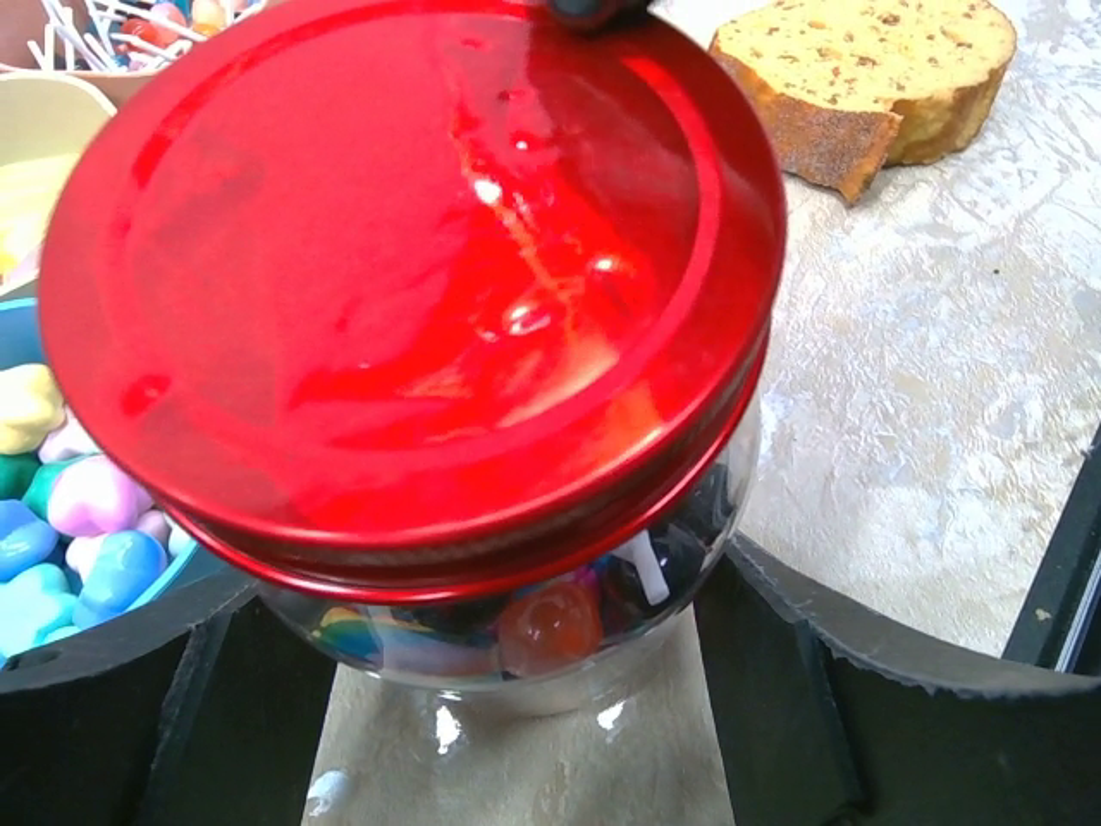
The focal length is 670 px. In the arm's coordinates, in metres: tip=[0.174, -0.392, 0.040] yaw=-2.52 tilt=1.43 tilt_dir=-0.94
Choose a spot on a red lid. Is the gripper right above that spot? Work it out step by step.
Red lid: at (410, 276)
Going straight down, the gripper lands at: (524, 529)
Error right in the image ≈ 0.001 m
Error up in the image ≈ -0.021 m (as if seen from straight overhead; perspective puts the point's pixel above the landing spot)
Image right, in the arm's axes = (cos(yaw), sin(yaw)) = (cos(-2.52), sin(-2.52)) = (-0.813, -0.582)
Image up, in the arm's axes = (-sin(yaw), cos(yaw)) = (0.582, -0.813)
Move = error right × image right + error up × image up = 0.001 × (-0.813, -0.582) + (-0.021) × (0.582, -0.813) = (-0.013, 0.016) m
Target = tip + move = (0.174, -0.392) + (-0.013, 0.016) = (0.161, -0.376) m
Distance to move = √((-0.013)² + 0.016²) = 0.021 m
Lined up (within 0.02 m)? 0.021 ≥ 0.02, so no
